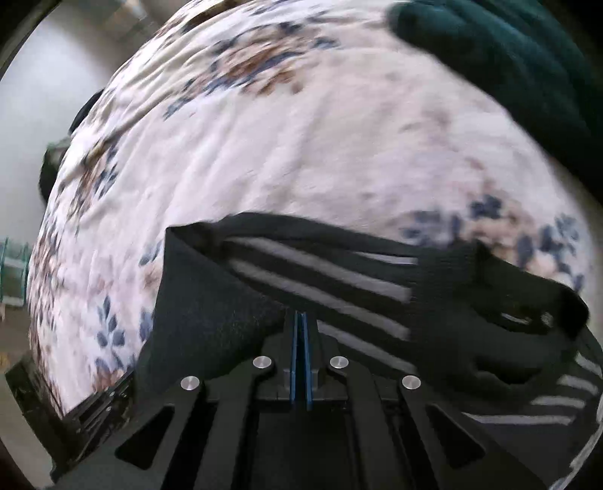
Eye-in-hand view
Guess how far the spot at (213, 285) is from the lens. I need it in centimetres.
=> around 15.3 cm
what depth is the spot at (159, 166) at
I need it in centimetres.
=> around 21.2 cm
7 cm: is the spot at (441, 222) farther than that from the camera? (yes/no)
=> yes
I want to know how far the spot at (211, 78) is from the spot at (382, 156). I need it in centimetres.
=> around 24.7 cm
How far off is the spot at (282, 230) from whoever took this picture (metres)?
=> around 0.159 m
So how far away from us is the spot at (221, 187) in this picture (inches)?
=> around 7.2 in
